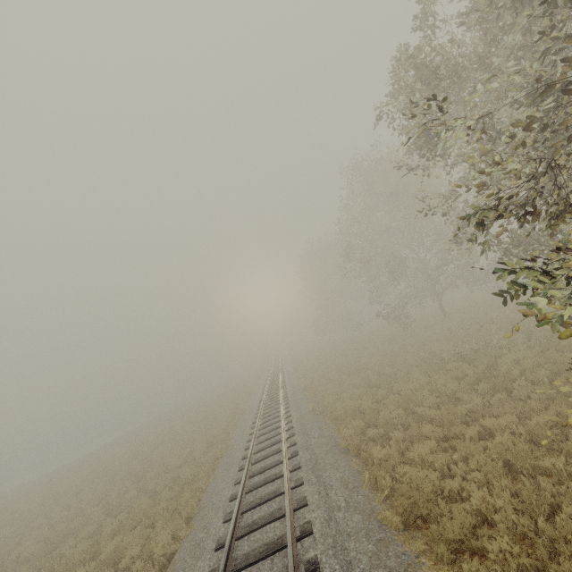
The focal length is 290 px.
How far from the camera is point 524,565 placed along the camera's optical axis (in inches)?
175

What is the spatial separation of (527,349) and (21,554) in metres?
24.4

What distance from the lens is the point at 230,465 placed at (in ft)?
42.2

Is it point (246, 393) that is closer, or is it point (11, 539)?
point (11, 539)

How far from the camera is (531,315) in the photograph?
2.70m

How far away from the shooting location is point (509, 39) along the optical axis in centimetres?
639

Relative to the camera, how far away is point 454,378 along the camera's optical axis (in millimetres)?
12094

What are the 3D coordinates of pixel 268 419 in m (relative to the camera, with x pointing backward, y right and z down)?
(-16.88, -1.03, 7.88)

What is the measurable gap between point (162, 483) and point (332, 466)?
1000 cm

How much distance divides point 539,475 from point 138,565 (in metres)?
10.7

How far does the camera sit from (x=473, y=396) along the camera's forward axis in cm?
984

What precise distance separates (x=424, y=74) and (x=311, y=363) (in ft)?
103

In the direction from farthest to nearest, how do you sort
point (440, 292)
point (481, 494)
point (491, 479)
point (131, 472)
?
point (440, 292) → point (131, 472) → point (491, 479) → point (481, 494)

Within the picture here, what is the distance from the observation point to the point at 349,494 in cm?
726

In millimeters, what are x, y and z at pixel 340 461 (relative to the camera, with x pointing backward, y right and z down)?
(-9086, 1746, 5579)

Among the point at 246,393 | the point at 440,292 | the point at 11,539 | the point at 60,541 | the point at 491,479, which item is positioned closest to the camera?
the point at 491,479

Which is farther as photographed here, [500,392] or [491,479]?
[500,392]

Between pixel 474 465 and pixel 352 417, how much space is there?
6584mm

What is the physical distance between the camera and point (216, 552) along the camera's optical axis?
22.9 feet

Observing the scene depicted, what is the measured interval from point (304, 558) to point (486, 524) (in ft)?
11.5

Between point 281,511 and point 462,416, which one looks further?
point 462,416

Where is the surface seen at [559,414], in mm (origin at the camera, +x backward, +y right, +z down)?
(-7375, 7064, 3307)
